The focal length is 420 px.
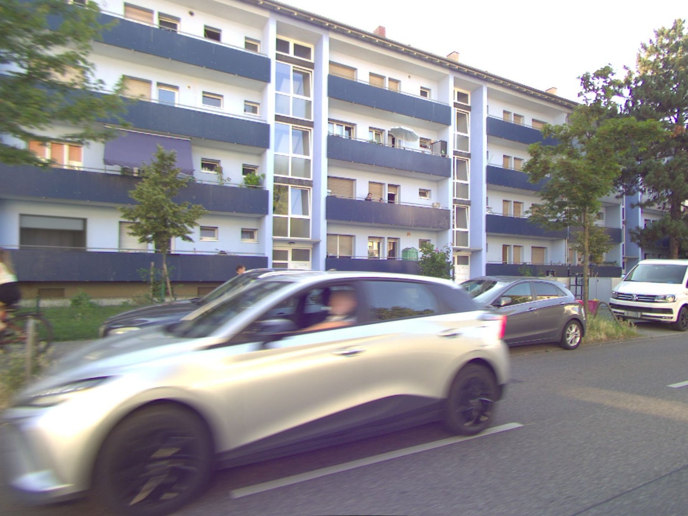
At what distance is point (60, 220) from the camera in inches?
640

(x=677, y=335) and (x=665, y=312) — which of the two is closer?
(x=677, y=335)

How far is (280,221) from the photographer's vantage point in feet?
77.3

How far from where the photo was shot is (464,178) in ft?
83.3

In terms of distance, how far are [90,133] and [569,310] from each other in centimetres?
920

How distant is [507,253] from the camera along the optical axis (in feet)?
88.1

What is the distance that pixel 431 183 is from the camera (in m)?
23.9

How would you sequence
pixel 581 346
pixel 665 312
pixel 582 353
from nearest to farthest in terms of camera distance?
pixel 582 353 → pixel 581 346 → pixel 665 312

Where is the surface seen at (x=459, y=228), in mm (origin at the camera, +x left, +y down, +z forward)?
(-6915, -1711, 24857)

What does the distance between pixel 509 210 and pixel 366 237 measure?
10.9 metres

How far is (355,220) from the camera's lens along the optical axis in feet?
67.0

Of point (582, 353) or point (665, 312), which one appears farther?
point (665, 312)

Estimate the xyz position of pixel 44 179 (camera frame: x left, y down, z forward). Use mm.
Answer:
(10016, -2516, 14768)

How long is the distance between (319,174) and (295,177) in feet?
4.12

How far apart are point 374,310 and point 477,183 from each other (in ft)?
69.8

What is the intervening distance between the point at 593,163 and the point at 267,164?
12667 millimetres

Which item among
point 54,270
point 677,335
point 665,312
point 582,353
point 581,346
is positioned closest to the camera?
point 582,353

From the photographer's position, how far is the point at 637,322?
12.6m

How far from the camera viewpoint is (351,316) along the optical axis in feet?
11.3

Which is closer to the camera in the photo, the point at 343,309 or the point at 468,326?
the point at 343,309

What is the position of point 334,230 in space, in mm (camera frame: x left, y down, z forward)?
(454, -1313, 21036)

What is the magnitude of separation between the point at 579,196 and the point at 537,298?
396 centimetres

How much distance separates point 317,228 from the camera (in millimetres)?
19541
